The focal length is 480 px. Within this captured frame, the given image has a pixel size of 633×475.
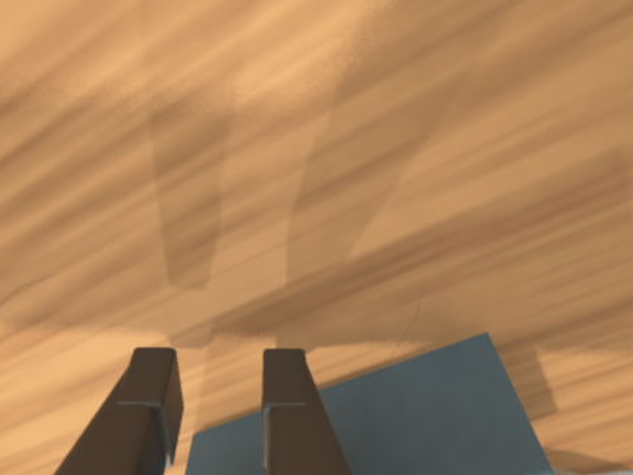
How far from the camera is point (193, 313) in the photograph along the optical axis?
0.109m

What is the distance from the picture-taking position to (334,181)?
0.305 ft

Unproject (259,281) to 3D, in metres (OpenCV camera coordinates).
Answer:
(-0.013, 0.010, 0.105)

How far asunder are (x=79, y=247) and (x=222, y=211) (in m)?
0.033

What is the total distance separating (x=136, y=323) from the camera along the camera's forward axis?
110 millimetres

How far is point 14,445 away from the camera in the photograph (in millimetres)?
135

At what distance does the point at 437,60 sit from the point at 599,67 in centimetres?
2.7

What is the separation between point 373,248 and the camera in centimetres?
10.1

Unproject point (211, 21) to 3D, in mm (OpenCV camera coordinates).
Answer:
(-17, -35, 77)

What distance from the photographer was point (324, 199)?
0.095 m

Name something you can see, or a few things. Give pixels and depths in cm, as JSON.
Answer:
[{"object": "block", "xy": [411, 471], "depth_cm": 9.6}]

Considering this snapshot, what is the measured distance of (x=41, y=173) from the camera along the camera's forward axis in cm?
9.0

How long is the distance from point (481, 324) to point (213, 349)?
64 millimetres

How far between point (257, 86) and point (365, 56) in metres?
0.019

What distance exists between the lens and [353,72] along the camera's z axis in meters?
0.082
